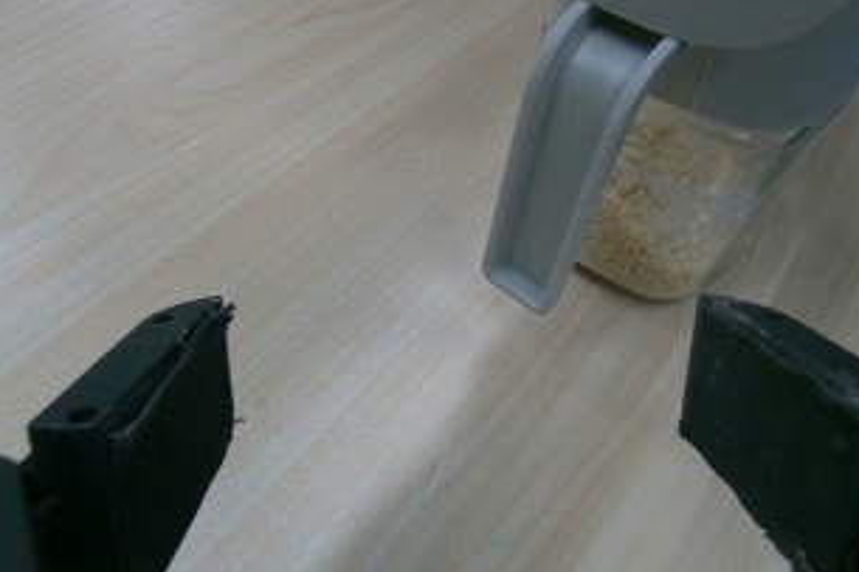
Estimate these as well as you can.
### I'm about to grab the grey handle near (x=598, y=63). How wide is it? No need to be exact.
Roughly 2 cm

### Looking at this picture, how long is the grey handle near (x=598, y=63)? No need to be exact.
Roughly 7 cm

